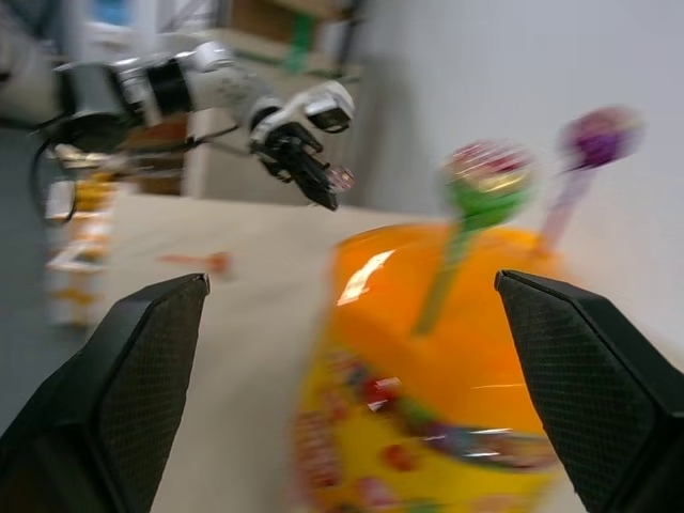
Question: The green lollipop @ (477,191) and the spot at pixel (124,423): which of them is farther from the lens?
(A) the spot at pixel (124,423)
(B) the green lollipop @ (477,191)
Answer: B

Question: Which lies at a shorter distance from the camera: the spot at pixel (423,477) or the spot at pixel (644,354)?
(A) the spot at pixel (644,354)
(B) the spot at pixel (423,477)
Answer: A

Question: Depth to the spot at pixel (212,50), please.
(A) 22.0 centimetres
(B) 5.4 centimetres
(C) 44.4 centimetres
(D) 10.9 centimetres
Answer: C

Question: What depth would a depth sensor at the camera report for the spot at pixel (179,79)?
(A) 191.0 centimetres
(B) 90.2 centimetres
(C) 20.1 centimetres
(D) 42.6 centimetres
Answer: D

